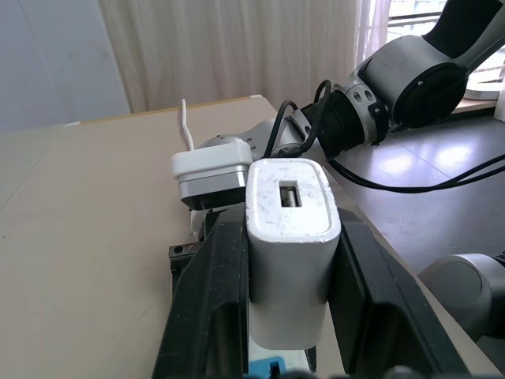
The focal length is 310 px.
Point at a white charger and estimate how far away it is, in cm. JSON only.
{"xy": [289, 249], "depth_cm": 7.2}
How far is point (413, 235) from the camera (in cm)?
116.0
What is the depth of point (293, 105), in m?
0.292
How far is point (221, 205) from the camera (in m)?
0.196
